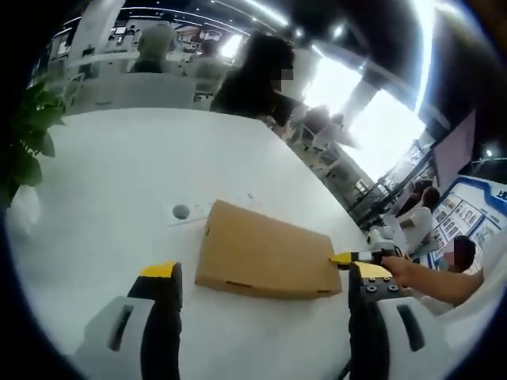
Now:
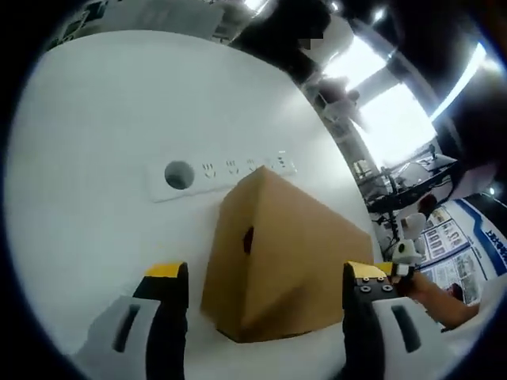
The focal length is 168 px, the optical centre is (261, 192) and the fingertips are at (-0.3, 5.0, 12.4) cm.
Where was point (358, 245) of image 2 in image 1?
[317, 245]
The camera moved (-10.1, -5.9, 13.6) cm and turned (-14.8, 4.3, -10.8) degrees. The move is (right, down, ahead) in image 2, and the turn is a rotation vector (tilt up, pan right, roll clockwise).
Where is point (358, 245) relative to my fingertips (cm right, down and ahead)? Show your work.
Same point in image 1: (317, 245)
Lens distortion: too large to triangulate
Depth: about 24.0 cm
Right of the camera: about 16.3 cm
Down from the camera: about 8.9 cm
From the fingertips = (right, down, depth) - fingertips = (16.3, 8.9, 24.0) - (-0.3, 5.0, 12.4) = (16.6, 3.9, 11.6) cm
Between the fingers? no
